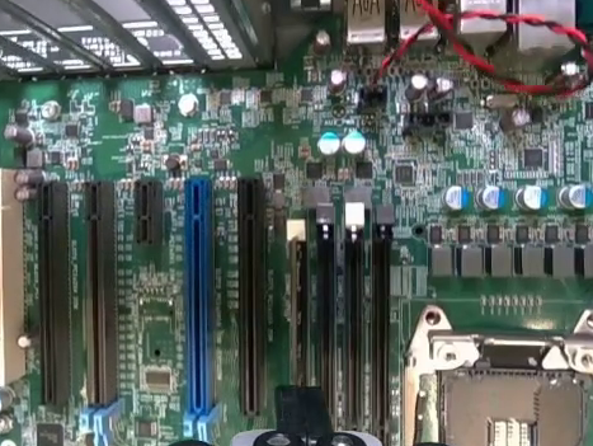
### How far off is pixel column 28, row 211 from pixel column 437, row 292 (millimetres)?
It's about 168 millimetres.

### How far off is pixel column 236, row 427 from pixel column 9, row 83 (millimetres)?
It's about 171 millimetres.

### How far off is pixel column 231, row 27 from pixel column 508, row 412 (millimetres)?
It's about 167 millimetres.

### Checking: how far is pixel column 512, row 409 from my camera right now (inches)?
7.5 inches, roughly.

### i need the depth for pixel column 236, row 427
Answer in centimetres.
About 19.9 centimetres from the camera.

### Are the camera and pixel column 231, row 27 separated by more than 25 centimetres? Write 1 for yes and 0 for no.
0

